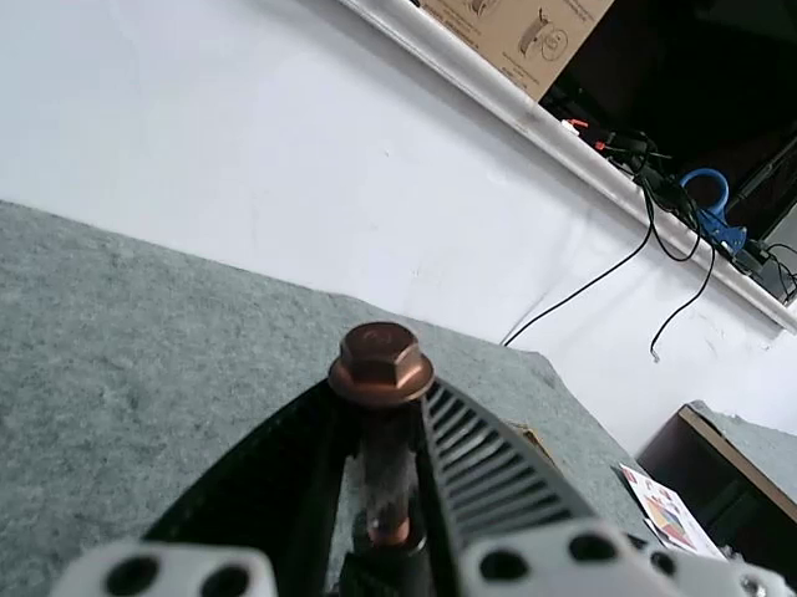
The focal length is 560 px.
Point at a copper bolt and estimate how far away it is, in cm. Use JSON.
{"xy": [380, 370], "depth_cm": 12.5}
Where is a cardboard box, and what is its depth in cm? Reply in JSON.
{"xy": [527, 37], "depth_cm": 53.3}
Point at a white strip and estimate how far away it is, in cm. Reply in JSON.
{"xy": [425, 37], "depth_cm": 43.4}
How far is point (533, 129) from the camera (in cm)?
54.2
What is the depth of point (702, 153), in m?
0.910
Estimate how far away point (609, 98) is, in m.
0.755
